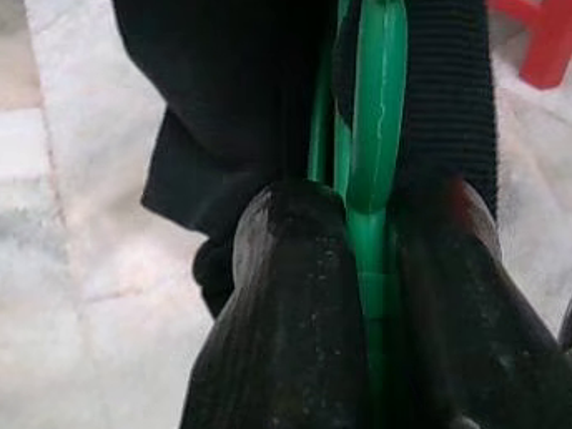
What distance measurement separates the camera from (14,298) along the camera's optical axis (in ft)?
2.739

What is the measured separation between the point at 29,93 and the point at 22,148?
3.47 inches

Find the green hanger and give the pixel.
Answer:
(378, 69)

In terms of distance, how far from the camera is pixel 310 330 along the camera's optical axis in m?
0.062

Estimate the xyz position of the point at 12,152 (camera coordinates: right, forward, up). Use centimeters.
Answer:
(-36.8, 91.2, 8.5)

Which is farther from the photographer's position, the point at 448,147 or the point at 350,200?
the point at 448,147

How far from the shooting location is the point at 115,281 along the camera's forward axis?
2.759 ft

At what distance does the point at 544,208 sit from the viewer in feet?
2.925

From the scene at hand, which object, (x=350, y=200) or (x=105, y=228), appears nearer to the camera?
(x=350, y=200)

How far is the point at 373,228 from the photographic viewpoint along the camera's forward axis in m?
0.080

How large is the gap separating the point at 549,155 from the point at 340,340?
93.9cm

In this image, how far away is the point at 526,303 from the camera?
6.7 centimetres

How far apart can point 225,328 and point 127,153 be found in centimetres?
87.3

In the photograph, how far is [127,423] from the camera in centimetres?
77.8

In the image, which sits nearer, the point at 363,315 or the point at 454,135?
the point at 363,315

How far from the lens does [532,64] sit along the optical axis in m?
0.960

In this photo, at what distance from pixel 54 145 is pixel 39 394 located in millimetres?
326

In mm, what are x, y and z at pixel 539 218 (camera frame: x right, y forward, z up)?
(337, 883, -5)
